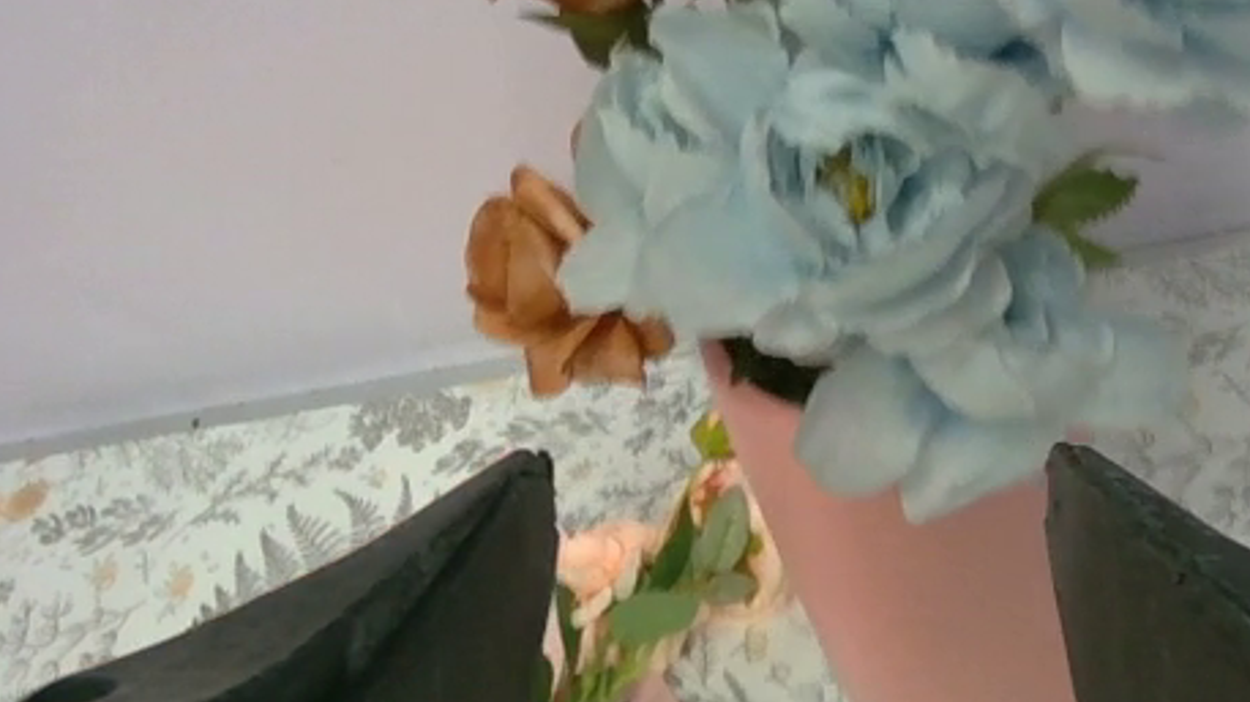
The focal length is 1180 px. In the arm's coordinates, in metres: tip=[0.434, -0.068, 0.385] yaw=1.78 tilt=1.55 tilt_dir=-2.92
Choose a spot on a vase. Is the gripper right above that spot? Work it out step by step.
Vase: pixel (926, 596)
Where the gripper would land: below the image
Gap right in the image ≈ -0.014 m
Gap up in the image ≈ 0.070 m
Image right, in the arm's axes = (cos(yaw), sin(yaw)) = (cos(1.78), sin(1.78)) = (-0.208, 0.978)
Image up, in the arm's axes = (-sin(yaw), cos(yaw)) = (-0.978, -0.208)
Move = gap right · image right + gap up · image up = -0.014 · (-0.208, 0.978) + 0.070 · (-0.978, -0.208) = (-0.066, -0.028) m
Goal = tip + move = (0.434, -0.068) + (-0.066, -0.028) = (0.368, -0.096) m
Length of the move = √((-0.066)² + (-0.028)²) = 0.072 m
Lined up (within 0.02 m)? 0.072 ≥ 0.02, so no
